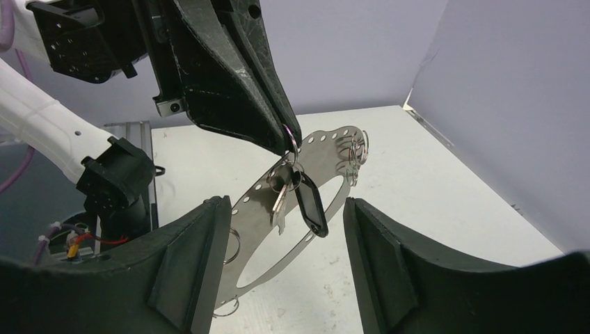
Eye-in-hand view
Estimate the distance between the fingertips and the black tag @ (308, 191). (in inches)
0.5 inches

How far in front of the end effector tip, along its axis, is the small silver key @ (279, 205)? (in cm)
0.6 centimetres

